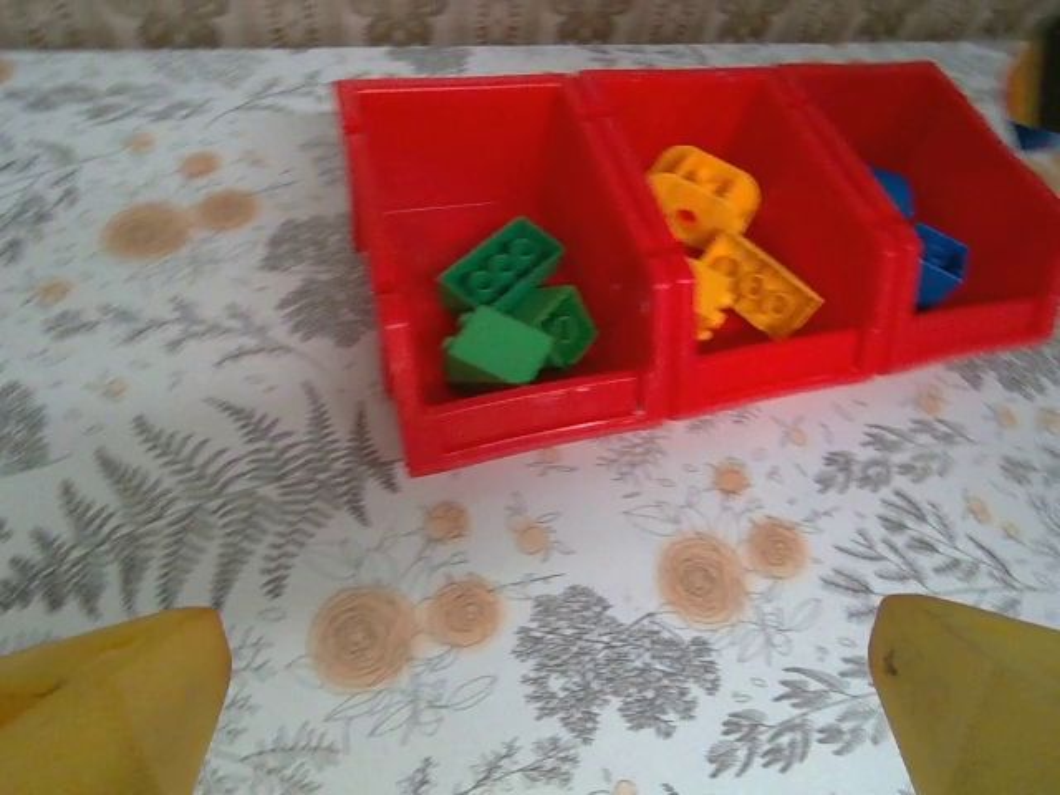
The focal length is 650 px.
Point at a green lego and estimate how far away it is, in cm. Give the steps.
Location: (517, 257)
Opposite edges: (480, 245), (522, 299)
Size in pixels = sqrt((522 - 480)^2 + (299 - 245)^2) = 68 px
Actual size ≈ 3.6 cm
Distance from the camera = focal length * actual size / size in pixels = 650 * 3.6 / 68 = 34.4 cm
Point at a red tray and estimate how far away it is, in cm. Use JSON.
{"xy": [896, 116], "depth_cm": 40.4}
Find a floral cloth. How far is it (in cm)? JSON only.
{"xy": [620, 613], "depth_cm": 27.6}
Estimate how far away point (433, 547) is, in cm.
27.7
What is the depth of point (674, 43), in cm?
52.1
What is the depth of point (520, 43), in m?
0.48
